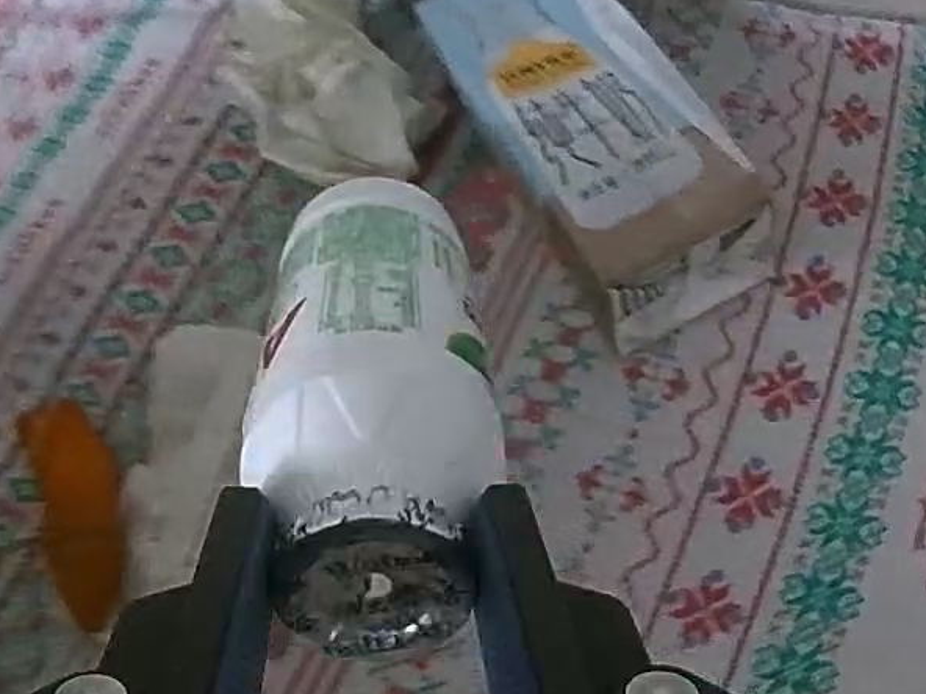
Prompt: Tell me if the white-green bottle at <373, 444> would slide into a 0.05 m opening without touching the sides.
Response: yes

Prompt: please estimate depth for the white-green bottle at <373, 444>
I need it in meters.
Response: 0.122 m

